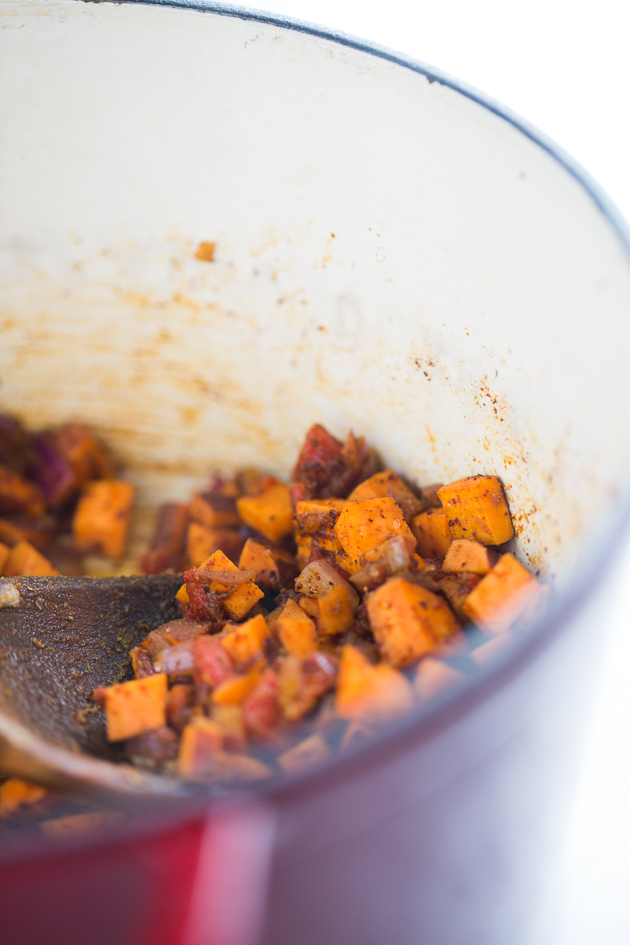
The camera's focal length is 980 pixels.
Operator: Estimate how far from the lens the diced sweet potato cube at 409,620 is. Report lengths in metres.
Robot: Roughly 0.204 m.
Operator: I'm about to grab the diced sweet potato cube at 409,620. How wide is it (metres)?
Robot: 0.018 m wide.
